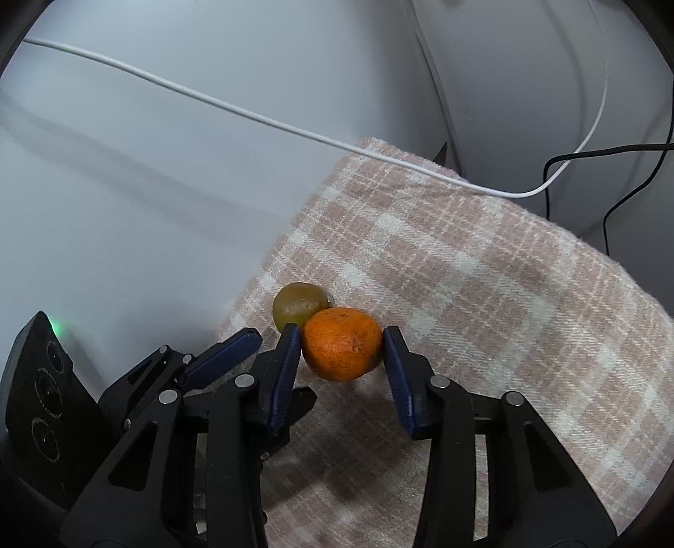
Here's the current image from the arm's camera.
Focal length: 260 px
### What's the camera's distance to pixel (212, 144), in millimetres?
126

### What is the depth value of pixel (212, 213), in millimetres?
148

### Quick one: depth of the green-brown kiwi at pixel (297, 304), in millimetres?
133

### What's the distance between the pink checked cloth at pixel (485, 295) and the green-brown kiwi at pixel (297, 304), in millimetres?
96

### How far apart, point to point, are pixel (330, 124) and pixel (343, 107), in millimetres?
19

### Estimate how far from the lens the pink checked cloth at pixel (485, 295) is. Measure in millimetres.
113

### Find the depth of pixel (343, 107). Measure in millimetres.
174

